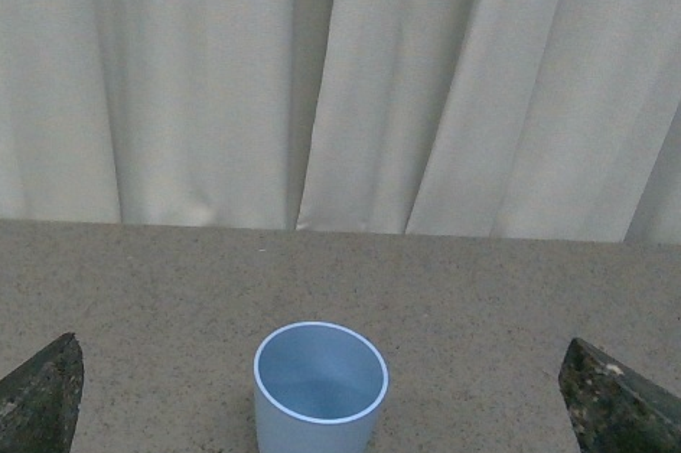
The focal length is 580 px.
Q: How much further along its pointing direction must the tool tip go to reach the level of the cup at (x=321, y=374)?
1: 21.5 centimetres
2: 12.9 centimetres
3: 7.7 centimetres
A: 1: 21.5 centimetres
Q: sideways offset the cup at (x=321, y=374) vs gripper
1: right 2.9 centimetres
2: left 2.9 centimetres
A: 1: right 2.9 centimetres
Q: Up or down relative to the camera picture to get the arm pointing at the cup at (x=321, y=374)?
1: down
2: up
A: 1: down
